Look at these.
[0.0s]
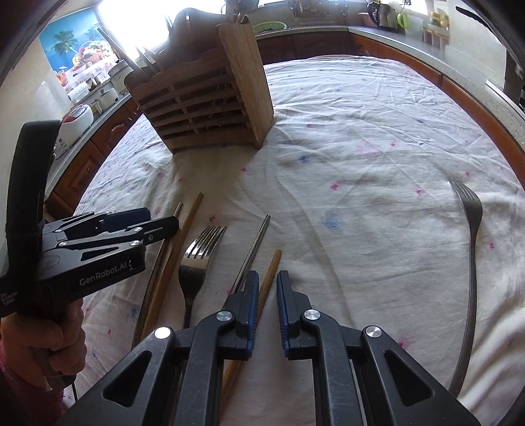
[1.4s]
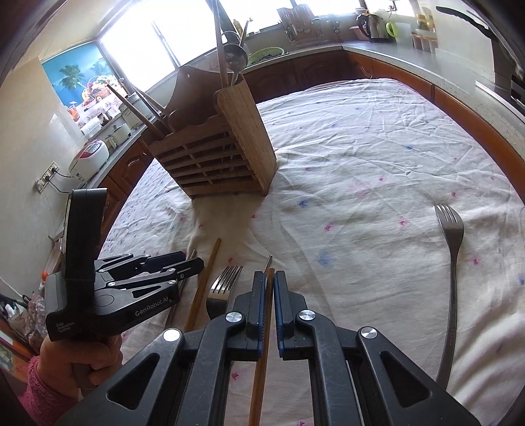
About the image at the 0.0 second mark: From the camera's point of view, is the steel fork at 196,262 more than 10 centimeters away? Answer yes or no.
Yes.
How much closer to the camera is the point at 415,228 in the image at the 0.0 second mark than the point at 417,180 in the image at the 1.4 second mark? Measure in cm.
5.9
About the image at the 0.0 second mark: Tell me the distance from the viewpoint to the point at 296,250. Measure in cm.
13.6
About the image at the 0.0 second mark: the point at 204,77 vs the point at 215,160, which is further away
point at 215,160
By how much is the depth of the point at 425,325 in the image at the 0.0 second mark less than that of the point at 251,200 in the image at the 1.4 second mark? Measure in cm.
17.0
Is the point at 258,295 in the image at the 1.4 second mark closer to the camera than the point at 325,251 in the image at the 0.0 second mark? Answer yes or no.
Yes.
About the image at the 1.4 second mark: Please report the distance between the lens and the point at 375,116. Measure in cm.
27.7
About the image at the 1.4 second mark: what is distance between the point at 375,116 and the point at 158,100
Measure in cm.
230.3
